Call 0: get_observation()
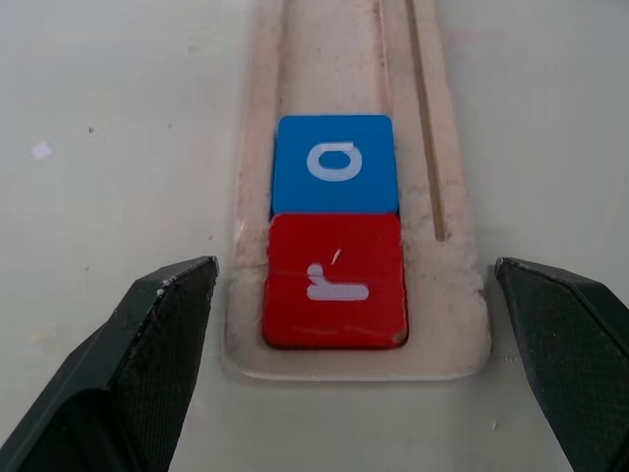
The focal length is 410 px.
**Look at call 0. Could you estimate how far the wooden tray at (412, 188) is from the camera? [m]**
0.109

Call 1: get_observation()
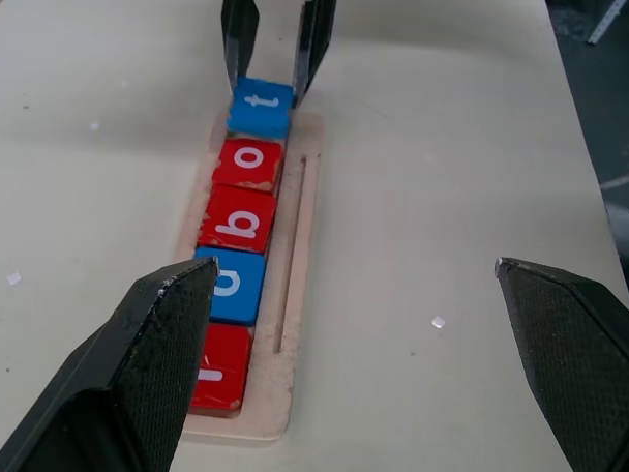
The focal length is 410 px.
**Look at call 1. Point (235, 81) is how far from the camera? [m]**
0.215

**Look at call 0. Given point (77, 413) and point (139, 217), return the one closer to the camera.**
point (77, 413)

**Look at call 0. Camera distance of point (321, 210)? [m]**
0.102

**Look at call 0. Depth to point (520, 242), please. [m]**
0.104

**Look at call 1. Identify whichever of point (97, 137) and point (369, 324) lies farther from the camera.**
point (97, 137)

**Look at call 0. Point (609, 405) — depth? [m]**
0.062

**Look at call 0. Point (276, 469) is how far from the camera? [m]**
0.085

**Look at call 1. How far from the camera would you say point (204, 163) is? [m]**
0.201

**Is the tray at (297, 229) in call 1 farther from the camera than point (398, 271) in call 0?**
yes

